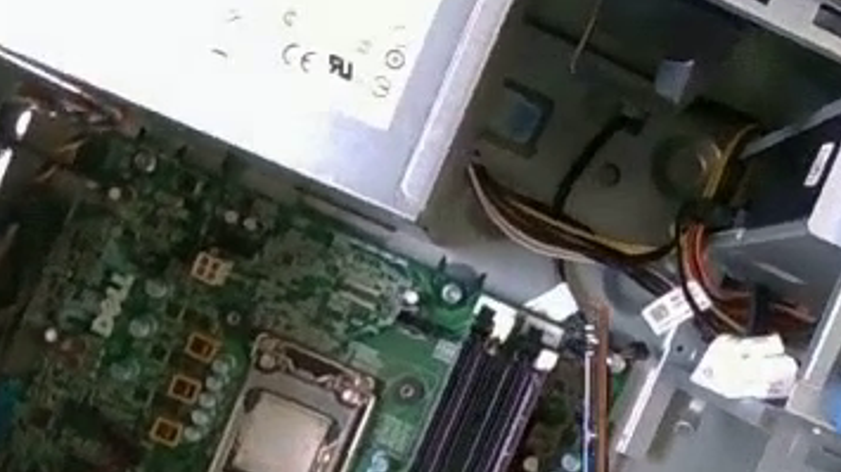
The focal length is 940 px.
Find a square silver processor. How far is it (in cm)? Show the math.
Location: (299, 416)
Opposite edges: (233, 412), (348, 455)
Size in the image = √((348 - 233)² + (455 - 412)²) = 123 px
True size ≈ 4.9 cm
Depth = focal length × true size / size in the image = 940 × 4.9 / 123 = 37.4 cm
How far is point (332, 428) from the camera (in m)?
0.375
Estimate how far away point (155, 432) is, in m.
0.371
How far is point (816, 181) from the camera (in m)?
0.248
